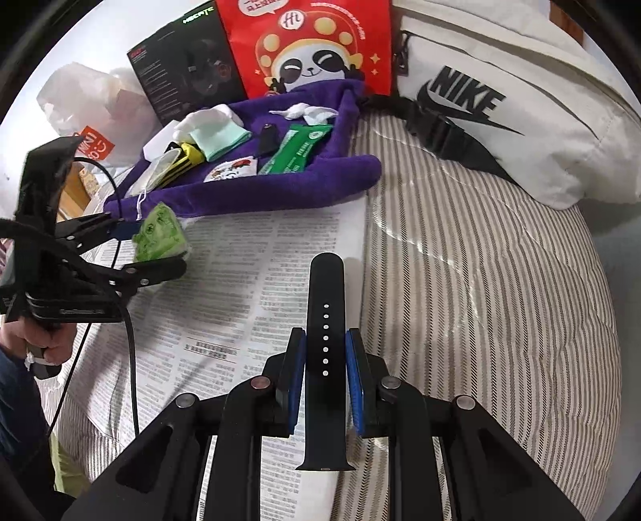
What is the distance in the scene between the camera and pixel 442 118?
203mm

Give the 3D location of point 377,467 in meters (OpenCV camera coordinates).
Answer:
(0.030, 0.115, 0.110)

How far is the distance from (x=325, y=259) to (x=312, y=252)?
0.038 metres

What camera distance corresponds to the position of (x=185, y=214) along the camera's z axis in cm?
23.6

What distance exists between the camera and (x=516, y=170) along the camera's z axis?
0.614 feet

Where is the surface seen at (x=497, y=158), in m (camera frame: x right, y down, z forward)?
(0.185, -0.123, 0.198)

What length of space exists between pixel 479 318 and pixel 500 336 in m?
0.022

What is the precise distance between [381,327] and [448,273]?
0.065m

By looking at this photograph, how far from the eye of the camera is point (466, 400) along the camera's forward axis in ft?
0.214

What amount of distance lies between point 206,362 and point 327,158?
0.181m

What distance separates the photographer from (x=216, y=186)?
202 millimetres

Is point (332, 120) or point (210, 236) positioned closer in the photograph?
point (210, 236)

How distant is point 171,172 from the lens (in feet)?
0.821

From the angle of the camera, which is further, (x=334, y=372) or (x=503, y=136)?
(x=503, y=136)

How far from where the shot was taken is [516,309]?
0.472ft

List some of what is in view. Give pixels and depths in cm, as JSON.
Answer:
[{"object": "black watch strap", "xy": [325, 352], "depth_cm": 12.1}, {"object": "newspaper", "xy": [248, 288], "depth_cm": 18.4}]

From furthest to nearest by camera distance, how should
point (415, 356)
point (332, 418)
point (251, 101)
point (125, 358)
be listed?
point (251, 101) → point (125, 358) → point (415, 356) → point (332, 418)

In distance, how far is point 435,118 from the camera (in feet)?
0.686
